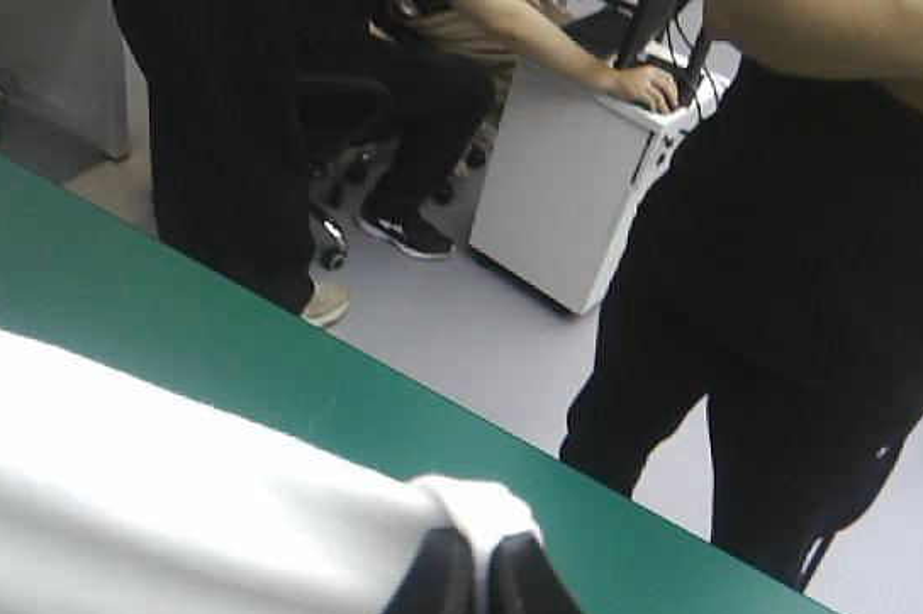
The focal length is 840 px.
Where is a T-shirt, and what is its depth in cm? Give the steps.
Pixel: (823, 224)
Endpoints: (765, 365), (902, 106)
Apparent size = √((902 - 765)² + (365 - 106)²) = 293 px
True size ≈ 29.7 cm
Distance = focal length · true size / apparent size = 840 · 29.7 / 293 = 85.1 cm
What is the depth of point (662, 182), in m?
1.017
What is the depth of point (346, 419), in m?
0.778
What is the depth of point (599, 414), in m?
1.233
